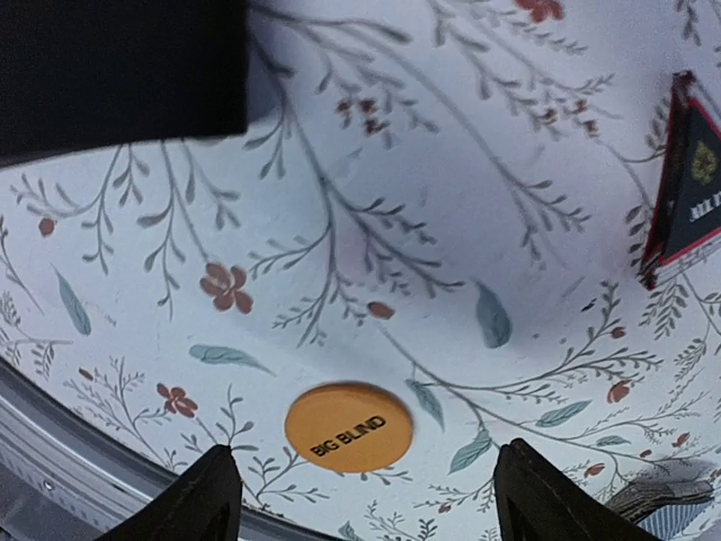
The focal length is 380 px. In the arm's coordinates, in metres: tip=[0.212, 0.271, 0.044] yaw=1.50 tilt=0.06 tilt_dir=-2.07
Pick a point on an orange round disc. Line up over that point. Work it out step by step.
Orange round disc: pixel (346, 427)
Going straight down, the gripper lands at: (372, 379)
Offset right in the image ≈ -0.010 m
Offset up in the image ≈ -0.023 m
Image right, in the arm's axes = (cos(yaw), sin(yaw)) = (cos(1.50), sin(1.50)) = (0.071, 0.997)
Image up, in the arm's axes = (-sin(yaw), cos(yaw)) = (-0.997, 0.071)
Move = offset right × image right + offset up × image up = -0.010 × (0.071, 0.997) + (-0.023) × (-0.997, 0.071) = (0.022, -0.012) m
Goal = tip + move = (0.212, 0.271) + (0.022, -0.012) = (0.234, 0.259) m
Distance to move = √(0.022² + (-0.012)²) = 0.025 m
Lined up before moving (within 0.02 m)? 0.025 ≥ 0.02, so no
